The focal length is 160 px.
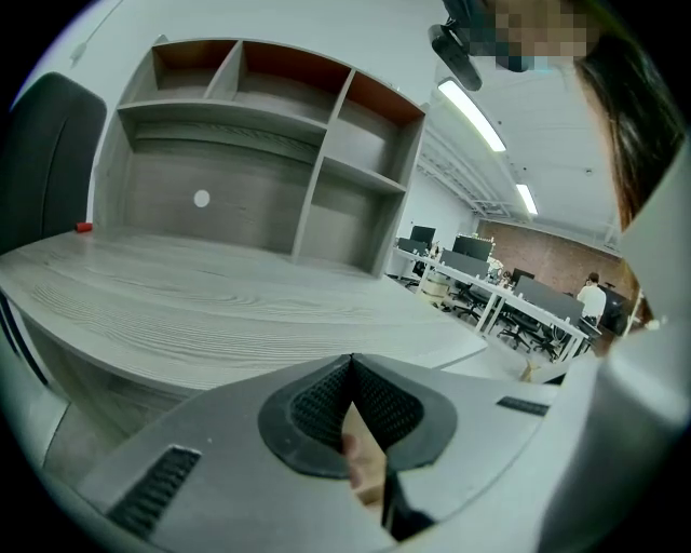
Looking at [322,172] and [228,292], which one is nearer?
[228,292]

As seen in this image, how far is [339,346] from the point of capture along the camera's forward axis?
159 millimetres

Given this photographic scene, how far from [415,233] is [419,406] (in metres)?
3.408

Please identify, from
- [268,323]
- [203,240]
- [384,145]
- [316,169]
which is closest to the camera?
[268,323]

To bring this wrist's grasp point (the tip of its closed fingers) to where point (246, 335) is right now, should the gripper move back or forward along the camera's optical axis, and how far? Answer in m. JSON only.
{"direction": "forward", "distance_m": 0.022}

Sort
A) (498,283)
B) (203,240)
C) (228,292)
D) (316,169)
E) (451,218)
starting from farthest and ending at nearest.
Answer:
(451,218)
(498,283)
(203,240)
(316,169)
(228,292)

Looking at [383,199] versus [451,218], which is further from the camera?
[451,218]

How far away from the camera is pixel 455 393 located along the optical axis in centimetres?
5.0

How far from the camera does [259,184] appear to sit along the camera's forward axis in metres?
0.395

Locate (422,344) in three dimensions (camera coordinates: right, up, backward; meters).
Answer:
(0.102, -0.093, -0.197)

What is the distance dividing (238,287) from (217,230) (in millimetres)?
320

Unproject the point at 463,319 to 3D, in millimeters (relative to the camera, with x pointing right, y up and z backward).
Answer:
(2032, -775, -2421)

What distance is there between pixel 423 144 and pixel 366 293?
11.167 ft

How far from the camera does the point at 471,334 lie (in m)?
0.262

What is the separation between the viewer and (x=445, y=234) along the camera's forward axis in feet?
12.666

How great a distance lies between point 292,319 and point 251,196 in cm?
40.6

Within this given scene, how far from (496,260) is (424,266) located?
1380 mm

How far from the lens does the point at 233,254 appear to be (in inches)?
13.08

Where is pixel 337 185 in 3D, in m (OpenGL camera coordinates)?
(-0.027, 0.275, -0.467)

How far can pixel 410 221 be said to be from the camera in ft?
11.299

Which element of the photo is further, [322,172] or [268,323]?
[322,172]

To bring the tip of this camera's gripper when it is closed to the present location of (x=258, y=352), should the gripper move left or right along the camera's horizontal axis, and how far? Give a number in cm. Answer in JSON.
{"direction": "left", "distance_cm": 8.1}

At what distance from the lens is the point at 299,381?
6.6 centimetres

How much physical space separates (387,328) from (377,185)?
40.2 cm

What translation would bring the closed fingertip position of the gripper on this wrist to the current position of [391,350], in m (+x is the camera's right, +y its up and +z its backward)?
(0.043, -0.032, -0.061)

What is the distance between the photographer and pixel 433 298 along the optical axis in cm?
258.8

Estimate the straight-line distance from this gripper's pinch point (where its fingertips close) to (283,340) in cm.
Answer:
7.5
